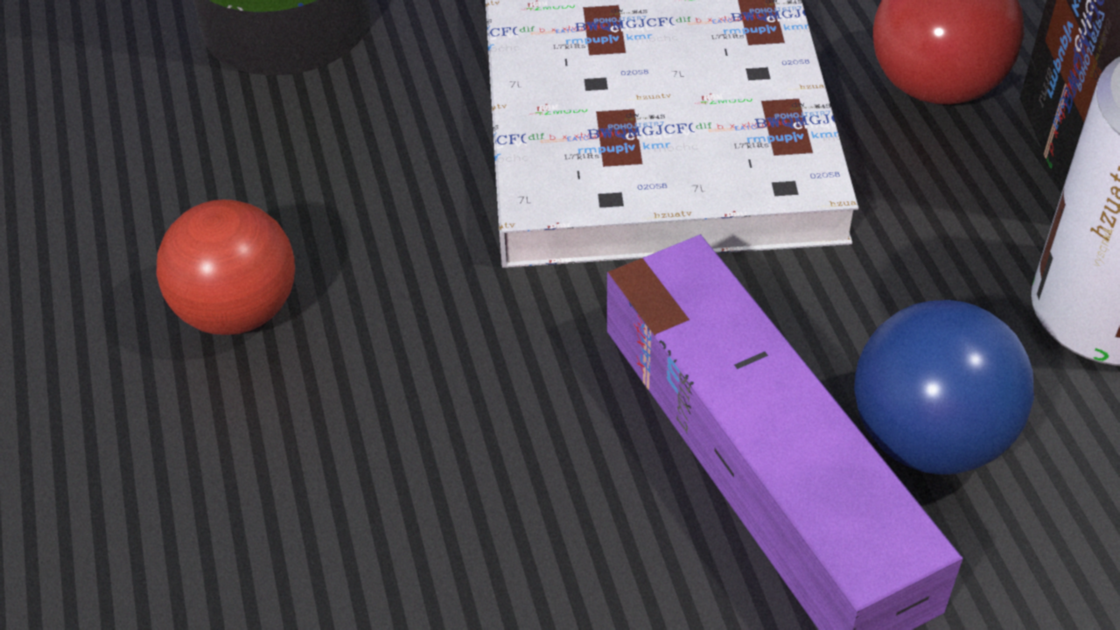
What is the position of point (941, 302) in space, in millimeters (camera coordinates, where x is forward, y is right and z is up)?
(576, 145, 5)

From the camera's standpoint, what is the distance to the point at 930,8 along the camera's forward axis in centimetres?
69.2

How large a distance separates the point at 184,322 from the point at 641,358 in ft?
0.66

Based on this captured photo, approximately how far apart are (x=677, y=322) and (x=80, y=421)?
24.8 cm

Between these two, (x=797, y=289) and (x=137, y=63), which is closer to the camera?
(x=797, y=289)

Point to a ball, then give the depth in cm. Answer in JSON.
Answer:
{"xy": [225, 267], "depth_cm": 61.1}

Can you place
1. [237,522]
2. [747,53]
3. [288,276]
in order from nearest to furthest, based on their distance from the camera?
[237,522] → [288,276] → [747,53]

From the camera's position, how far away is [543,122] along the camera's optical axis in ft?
2.30

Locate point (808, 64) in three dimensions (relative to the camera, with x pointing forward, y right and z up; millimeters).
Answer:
(722, 118, 119)

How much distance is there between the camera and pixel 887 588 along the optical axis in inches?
20.45

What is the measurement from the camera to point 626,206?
26.14 inches

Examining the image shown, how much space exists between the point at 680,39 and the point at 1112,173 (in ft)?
0.79

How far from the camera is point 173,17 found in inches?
31.23

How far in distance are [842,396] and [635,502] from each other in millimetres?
100

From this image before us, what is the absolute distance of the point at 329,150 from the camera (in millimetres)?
725

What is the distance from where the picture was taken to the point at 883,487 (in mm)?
546

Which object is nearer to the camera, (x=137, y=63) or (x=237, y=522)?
(x=237, y=522)

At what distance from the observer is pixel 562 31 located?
74.2cm
